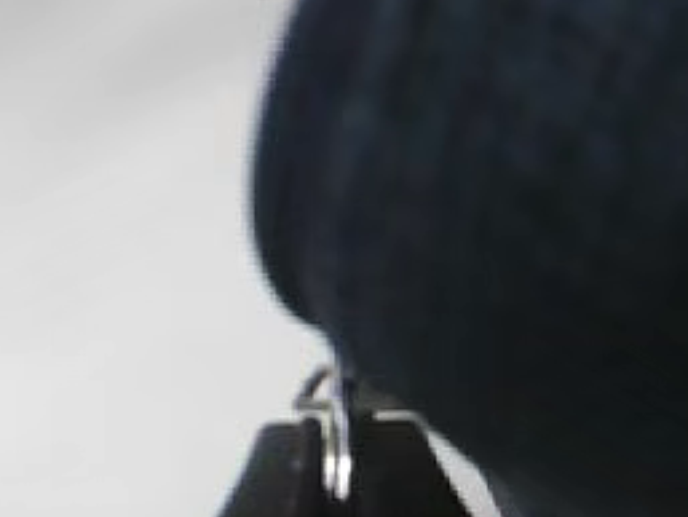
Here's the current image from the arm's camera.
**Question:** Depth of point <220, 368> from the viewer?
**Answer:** Roughly 9.5 in.

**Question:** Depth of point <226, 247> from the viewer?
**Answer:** Roughly 10.1 in.

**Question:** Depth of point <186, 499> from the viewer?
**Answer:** Roughly 9.0 in.

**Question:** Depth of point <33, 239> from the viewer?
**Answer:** Roughly 10.5 in.

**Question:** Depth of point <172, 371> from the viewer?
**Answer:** Roughly 9.6 in.

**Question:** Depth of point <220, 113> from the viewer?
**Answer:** Roughly 10.9 in.

